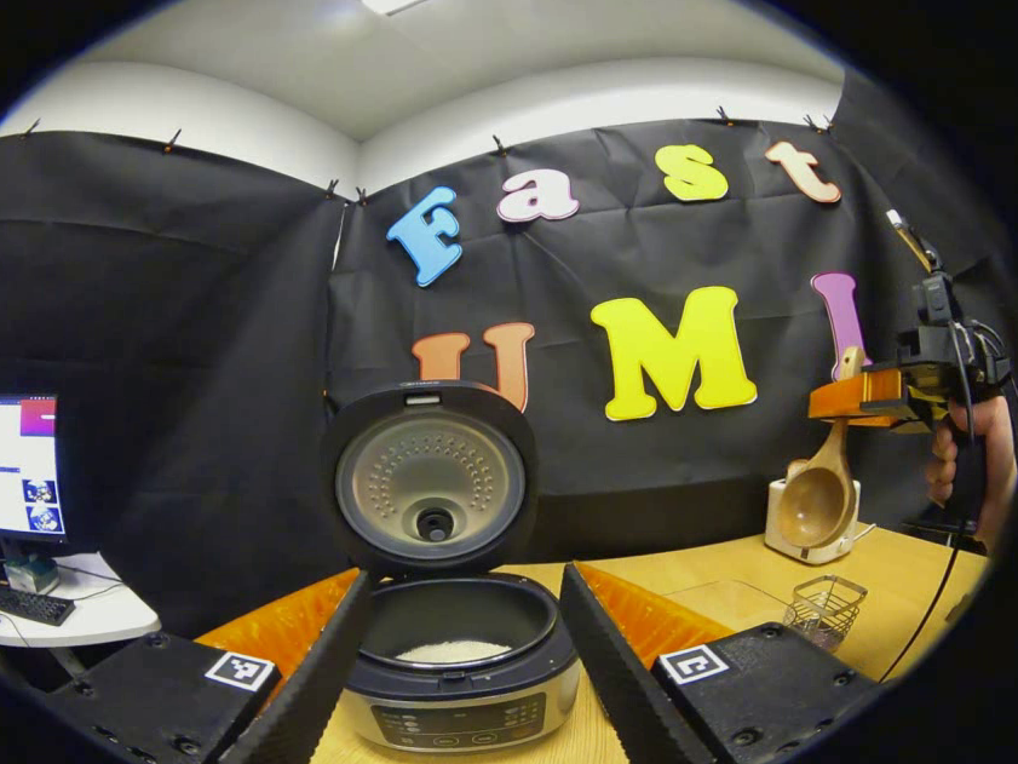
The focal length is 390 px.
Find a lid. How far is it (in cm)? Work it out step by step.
Location: (426, 444)
Edge pixels: (325, 482), (534, 472)
Span in the image = √((534 − 325)² + (482 − 472)²) = 209 px
True span ≈ 21.1 cm
Depth = focal length × true span ÷ span in the image = 390 × 21.1 ÷ 209 = 39.4 cm
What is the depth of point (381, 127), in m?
1.491
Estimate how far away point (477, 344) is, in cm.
91.0
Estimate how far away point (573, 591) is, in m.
0.130
